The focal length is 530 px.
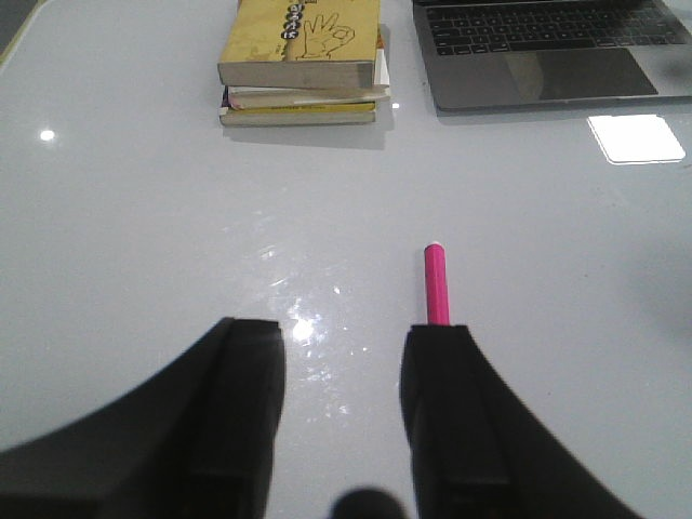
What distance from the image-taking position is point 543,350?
366 millimetres

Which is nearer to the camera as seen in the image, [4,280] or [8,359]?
[8,359]

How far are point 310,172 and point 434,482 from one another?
1.381ft

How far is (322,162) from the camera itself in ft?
1.617

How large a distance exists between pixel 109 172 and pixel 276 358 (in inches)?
17.52

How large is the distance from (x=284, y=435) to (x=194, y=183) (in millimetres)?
246

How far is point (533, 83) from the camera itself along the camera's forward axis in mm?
546

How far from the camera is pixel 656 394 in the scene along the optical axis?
345 millimetres

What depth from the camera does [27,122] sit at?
1.768 feet

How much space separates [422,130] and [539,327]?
22.8 cm

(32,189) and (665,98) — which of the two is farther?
(665,98)

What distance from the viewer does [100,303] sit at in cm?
39.9

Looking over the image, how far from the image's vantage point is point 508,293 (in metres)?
0.396

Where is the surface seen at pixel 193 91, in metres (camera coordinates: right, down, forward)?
(-0.164, -0.153, 0.567)

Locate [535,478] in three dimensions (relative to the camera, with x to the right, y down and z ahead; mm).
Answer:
(25, 32, 71)

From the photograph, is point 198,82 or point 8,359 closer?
point 8,359

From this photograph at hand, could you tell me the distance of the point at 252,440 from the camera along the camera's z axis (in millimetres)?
81

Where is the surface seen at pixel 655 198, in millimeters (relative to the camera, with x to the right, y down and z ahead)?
(261, -31, 452)

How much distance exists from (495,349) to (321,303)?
0.419ft

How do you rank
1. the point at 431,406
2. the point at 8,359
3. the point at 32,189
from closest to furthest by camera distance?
1. the point at 431,406
2. the point at 8,359
3. the point at 32,189

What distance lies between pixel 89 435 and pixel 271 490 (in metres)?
0.272

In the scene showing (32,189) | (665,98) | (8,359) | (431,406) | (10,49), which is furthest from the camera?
(10,49)

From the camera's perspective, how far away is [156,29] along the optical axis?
2.129 feet
